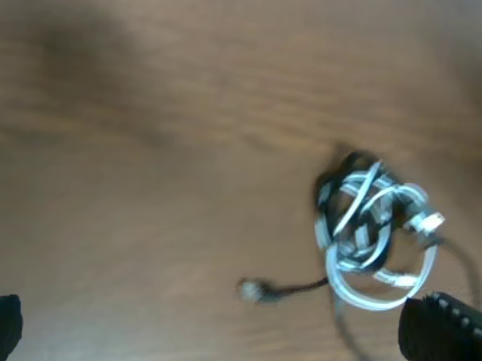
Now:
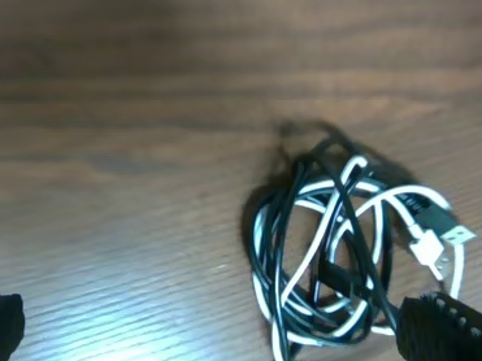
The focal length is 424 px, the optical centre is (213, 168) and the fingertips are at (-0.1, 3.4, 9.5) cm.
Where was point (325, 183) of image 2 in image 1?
[360, 175]
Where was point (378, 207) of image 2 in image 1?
[389, 194]
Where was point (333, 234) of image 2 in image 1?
[363, 206]
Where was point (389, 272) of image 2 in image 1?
[393, 239]
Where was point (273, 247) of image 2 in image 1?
[331, 204]
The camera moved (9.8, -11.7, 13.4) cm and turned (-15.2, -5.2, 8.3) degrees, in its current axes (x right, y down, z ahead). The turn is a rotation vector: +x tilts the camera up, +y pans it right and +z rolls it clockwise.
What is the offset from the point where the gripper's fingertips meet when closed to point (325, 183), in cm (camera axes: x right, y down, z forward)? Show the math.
In image 1: (360, 175)
Lens distortion: small
Corrected for the turn = (360, 175) rotated by (15.2, 5.2, -8.3) degrees = (402, 32)
Disparity in y = 32 - 183 = -151 px
Pixels from centre = 32 - 168 = -136 px
Depth = (focal length × move down - pixels from centre × move ahead) / disparity = (424 × (-11.7) - (-136) × 13.4) / (-151) = (-4960.8 - (-1822.4)) / (-151) = -3138.4 / (-151) = 20.8 cm
Right of the camera = (x - centre x) × depth / focal length = (325 - 213) × 20.8 / 424 = 5.5 cm
Down from the camera = (y - centre y) × depth / focal length = (183 - 168) × 20.8 / 424 = 0.7 cm
From the fingertips = (right, down, depth) - fingertips = (5.5, 0.7, 20.8) - (-0.1, 3.4, 9.5) = (5.6, -2.7, 11.3) cm
Is that point where the fingertips would close? no
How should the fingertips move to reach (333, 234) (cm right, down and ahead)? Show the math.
In image 1: (363, 206)
Lens distortion: small
Corrected for the turn = (363, 206) rotated by (15.2, 5.2, -8.3) degrees = (407, 66)
Disparity in y = 66 - 234 = -168 px
Pixels from centre = 66 - 168 = -102 px
Depth = (focal length × move down - pixels from centre × move ahead) / disparity = (424 × (-11.7) - (-102) × 13.4) / (-168) = (-4960.8 - (-1366.8)) / (-168) = -3594 / (-168) = 21.4 cm
Right of the camera = (x - centre x) × depth / focal length = (333 - 213) × 21.4 / 424 = 6.1 cm
Down from the camera = (y - centre y) × depth / focal length = (234 - 168) × 21.4 / 424 = 3.3 cm
From the fingertips = (right, down, depth) - fingertips = (6.1, 3.3, 21.4) - (-0.1, 3.4, 9.5) = (6.2, -0.1, 11.9) cm
Is that point where the fingertips would close? no
